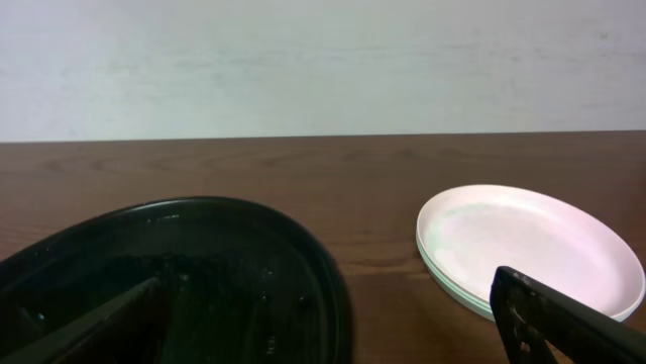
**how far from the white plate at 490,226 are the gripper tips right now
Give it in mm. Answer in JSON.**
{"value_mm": 324}

